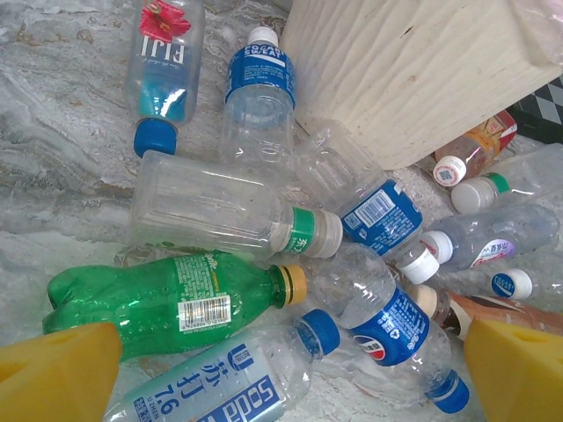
The Pepsi bottle at (387, 316) — depth?
Answer:
About 252 mm
From where the camera is, is the green Sprite bottle at (167, 303) the more distant one compared to the surface at (110, 220)? True or false?
Answer:
False
The blue-labelled soda bottle at (220, 387) or the surface at (298, 338): which one is nearer the camera?
Answer:
The blue-labelled soda bottle at (220, 387)
Is the camera closer to the surface at (42, 350) than to the surface at (323, 326)? True or false?
Answer:
True
How far from the blue-labelled soda bottle at (220, 387) is the Pepsi bottle at (387, 316)?
Answer:
About 127 mm
